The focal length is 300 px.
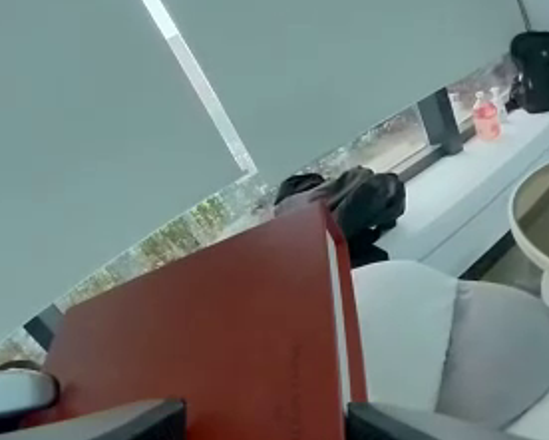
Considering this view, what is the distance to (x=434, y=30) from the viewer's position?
0.980 m

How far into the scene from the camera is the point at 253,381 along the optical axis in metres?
0.105

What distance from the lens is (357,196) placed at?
85.1 centimetres

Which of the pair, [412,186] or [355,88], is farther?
[412,186]

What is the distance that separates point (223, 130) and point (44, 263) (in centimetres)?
63.0

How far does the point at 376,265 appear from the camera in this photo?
0.658 metres

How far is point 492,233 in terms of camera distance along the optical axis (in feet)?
3.213

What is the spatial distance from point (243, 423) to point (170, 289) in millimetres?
77

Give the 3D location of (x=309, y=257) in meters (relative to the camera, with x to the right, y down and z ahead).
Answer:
(0.015, 0.016, 0.128)

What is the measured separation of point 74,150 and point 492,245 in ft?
4.623

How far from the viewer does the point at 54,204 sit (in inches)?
27.46

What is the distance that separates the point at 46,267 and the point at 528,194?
132.6 centimetres

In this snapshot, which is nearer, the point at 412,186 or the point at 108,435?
the point at 108,435

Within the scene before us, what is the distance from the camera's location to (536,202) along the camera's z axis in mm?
674

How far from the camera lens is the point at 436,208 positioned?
90.3cm

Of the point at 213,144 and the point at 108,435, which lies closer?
the point at 108,435

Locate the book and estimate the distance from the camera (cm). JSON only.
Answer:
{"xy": [213, 397], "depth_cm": 10.6}

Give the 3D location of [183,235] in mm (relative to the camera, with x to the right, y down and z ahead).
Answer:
(-329, 54, 1063)
